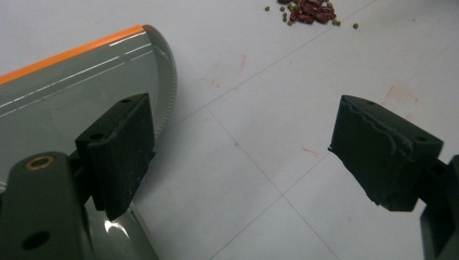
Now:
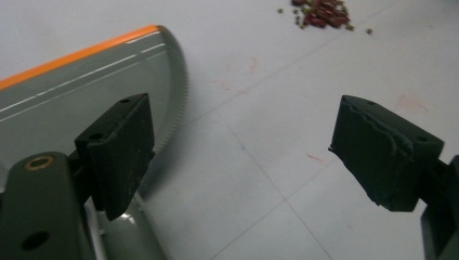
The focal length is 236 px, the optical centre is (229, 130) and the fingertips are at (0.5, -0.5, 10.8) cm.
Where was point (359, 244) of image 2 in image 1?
[361, 237]
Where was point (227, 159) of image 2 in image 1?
[221, 157]
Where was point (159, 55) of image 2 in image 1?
[145, 56]
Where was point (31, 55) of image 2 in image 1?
[7, 59]
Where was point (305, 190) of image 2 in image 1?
[303, 184]
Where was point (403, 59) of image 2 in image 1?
[390, 51]
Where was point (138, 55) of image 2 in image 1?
[122, 56]
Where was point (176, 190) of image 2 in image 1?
[169, 190]
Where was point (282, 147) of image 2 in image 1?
[276, 142]
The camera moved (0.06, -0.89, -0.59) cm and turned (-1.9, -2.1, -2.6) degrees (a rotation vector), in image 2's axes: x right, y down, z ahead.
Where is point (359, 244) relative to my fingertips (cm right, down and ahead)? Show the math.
Same point in image 1: (361, 237)
Lens distortion: small
Without the rotation = (361, 237) rotated by (1.9, 2.1, 2.6) degrees = (366, 236)
Parallax in y = 236 - 244 = -8 px, too small to triangulate
Depth ≈ 15.9 cm
Right of the camera ≈ 8.9 cm
Down from the camera ≈ 7.8 cm
Offset = (right, down, depth) - fingertips = (8.9, 7.8, 15.9) - (0.5, -0.5, 10.8) = (8.4, 8.3, 5.1) cm
Between the fingers? no
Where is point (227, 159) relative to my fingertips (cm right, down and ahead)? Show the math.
Same point in image 1: (221, 157)
Lens distortion: small, but the point shifts too little to triangulate reliably
Depth ≈ 18.3 cm
Right of the camera = (x - centre x) × depth / focal length = (227 - 229) × 18.3 / 236 = -0.2 cm
Down from the camera = (y - centre y) × depth / focal length = (159 - 130) × 18.3 / 236 = 2.2 cm
Offset = (right, down, depth) - fingertips = (-0.2, 2.2, 18.3) - (0.5, -0.5, 10.8) = (-0.7, 2.7, 7.5) cm
Between the fingers? no
